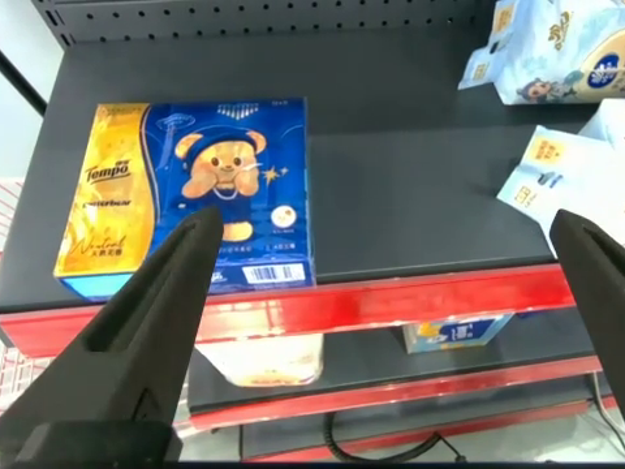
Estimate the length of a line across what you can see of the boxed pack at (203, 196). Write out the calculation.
True span ≈ 15.9 cm
Opposite edges: (73, 203), (306, 191)
Apparent span = √((306 − 73)² + (203 − 191)²) = 233 px
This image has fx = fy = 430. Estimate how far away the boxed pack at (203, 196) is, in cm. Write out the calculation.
Distance = focal length × true span ÷ apparent span = 430 × 15.9 ÷ 233 = 29.3 cm
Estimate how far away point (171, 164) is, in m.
0.308
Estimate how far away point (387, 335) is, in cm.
73.2
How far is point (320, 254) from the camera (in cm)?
33.3
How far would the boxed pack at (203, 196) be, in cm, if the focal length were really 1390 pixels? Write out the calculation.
Distance = focal length × true span ÷ apparent span = 1390 × 15.9 ÷ 233 = 94.9 cm
